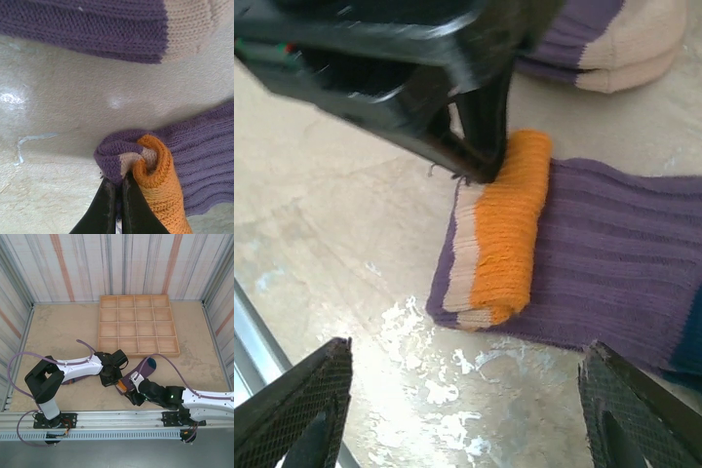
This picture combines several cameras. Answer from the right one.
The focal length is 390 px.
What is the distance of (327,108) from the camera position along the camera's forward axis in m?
0.110

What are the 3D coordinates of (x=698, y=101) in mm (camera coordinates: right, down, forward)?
(109, -62, 181)

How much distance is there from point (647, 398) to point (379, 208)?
16.0 cm

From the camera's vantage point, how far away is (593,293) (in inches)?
6.38

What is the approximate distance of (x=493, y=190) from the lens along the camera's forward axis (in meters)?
0.155

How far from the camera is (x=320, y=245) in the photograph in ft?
0.661

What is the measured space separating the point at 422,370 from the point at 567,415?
0.063 metres

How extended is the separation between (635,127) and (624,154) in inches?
0.62

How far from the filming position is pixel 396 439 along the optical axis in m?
0.161

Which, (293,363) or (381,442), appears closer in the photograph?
(381,442)

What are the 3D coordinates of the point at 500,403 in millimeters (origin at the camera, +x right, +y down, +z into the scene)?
(13, 69, 157)

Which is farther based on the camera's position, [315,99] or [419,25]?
[315,99]

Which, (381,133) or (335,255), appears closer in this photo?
(381,133)

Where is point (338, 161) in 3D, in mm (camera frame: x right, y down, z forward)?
(-74, -41, 218)

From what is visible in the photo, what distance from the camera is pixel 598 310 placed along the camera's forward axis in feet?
0.521

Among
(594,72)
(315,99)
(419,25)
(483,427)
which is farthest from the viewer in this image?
(594,72)

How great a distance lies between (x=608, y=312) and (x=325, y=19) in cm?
14.0

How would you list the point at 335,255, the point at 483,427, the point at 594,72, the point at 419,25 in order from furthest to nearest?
the point at 335,255, the point at 594,72, the point at 483,427, the point at 419,25

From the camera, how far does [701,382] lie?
0.436ft

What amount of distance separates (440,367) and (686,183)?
0.443 ft

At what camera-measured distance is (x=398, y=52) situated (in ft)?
0.233

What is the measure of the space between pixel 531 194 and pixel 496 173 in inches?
0.68

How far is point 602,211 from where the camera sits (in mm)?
174
